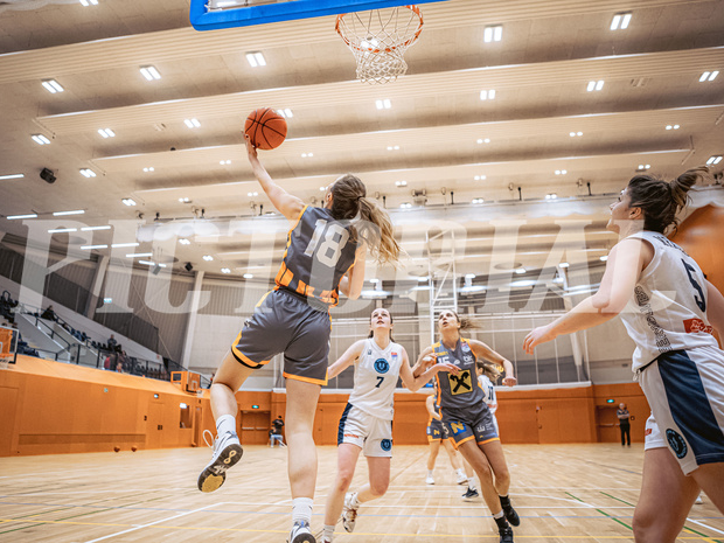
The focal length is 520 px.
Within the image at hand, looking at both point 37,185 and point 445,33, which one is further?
point 37,185

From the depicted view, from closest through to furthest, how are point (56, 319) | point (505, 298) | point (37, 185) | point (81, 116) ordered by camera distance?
point (81, 116), point (37, 185), point (56, 319), point (505, 298)

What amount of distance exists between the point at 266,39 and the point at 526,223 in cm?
1116

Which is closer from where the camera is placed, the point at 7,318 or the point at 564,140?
the point at 564,140

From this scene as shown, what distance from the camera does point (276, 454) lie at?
16877 mm

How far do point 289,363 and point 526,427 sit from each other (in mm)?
21400

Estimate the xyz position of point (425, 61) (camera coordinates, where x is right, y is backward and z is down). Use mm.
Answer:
(1207, -9939, -4000)

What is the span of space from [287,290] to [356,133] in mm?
10086

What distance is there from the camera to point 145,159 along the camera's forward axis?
42.3 ft

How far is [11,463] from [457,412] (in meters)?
10.4

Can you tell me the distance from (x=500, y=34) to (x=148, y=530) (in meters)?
8.85

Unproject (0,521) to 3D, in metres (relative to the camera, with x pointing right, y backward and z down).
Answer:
(-2.92, -4.12, 2.02)

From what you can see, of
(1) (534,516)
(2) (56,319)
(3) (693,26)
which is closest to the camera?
(1) (534,516)

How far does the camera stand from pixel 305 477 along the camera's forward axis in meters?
2.29

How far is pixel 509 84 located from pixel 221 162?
7338mm

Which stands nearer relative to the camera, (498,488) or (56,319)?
(498,488)

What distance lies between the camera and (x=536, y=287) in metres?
23.9

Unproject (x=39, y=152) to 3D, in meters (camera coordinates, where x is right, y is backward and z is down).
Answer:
(-8.20, -12.97, -3.02)

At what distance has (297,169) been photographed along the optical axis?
1379 cm

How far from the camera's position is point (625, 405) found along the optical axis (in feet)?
67.6

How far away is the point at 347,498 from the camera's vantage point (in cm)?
396

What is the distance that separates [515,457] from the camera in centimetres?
1411

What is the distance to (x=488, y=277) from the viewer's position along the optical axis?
24.6m
